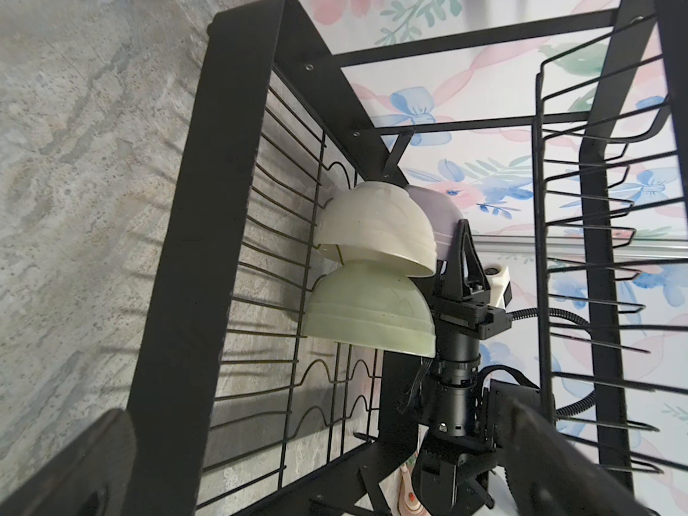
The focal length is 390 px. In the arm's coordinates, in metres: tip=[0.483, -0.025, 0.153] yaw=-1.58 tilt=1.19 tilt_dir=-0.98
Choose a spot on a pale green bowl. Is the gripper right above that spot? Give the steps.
Pale green bowl: pixel (366, 311)
Going straight down, the gripper lands at: (16, 353)
Gap right in the image ≈ 0.187 m
Gap up in the image ≈ -0.008 m, after correcting for the viewing angle (in raw pixels, the point is above the landing spot)
Image right, in the arm's axes = (cos(yaw), sin(yaw)) = (cos(-1.58), sin(-1.58)) = (-0.009, -1.000)
Image up, in the arm's axes = (-sin(yaw), cos(yaw)) = (1.000, -0.009)
Move = gap right × image right + gap up × image up = 0.187 × (-0.009, -1.000) + (-0.008) × (1.000, -0.009) = (-0.010, -0.187) m
New position = tip + move = (0.483, -0.025) + (-0.010, -0.187) = (0.473, -0.212) m
Distance to move = √((-0.010)² + (-0.187)²) = 0.187 m
Lined up (within 0.02 m)? 0.187 ≥ 0.02, so no
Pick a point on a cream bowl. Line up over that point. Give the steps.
Cream bowl: pixel (375, 228)
Going straight down, the gripper lands at: (16, 353)
Gap right in the image ≈ 0.201 m
Gap up in the image ≈ 0.049 m
Image right, in the arm's axes = (cos(yaw), sin(yaw)) = (cos(-1.58), sin(-1.58)) = (-0.009, -1.000)
Image up, in the arm's axes = (-sin(yaw), cos(yaw)) = (1.000, -0.009)
Move = gap right × image right + gap up × image up = 0.201 × (-0.009, -1.000) + 0.049 × (1.000, -0.009) = (0.047, -0.201) m
New position = tip + move = (0.483, -0.025) + (0.047, -0.201) = (0.530, -0.226) m
Distance to move = √(0.047² + (-0.201)²) = 0.206 m
Lined up before moving (within 0.02 m)? 0.206 ≥ 0.02, so no
